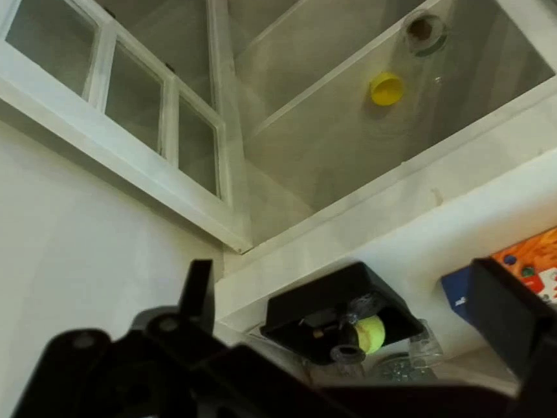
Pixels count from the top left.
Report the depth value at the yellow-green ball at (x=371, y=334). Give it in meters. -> approx. 0.63 meters
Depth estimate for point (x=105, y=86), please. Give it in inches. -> approx. 24 inches
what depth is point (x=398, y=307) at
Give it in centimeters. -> approx. 64 centimeters
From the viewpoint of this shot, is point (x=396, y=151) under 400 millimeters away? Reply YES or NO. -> NO
